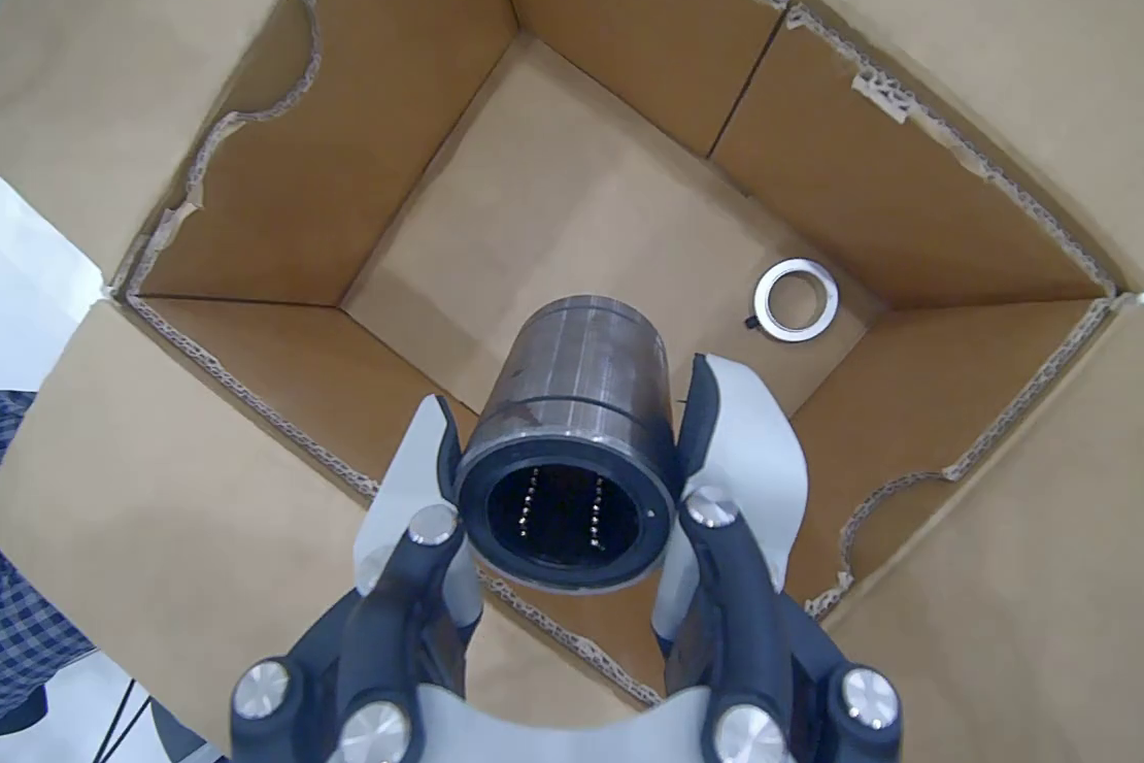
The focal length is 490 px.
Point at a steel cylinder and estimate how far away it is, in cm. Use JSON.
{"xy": [563, 496], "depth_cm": 11.5}
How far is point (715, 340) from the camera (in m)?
0.315
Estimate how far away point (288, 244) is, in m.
0.250
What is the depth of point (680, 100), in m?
0.253
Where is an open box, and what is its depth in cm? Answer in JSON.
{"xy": [610, 12], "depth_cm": 21.9}
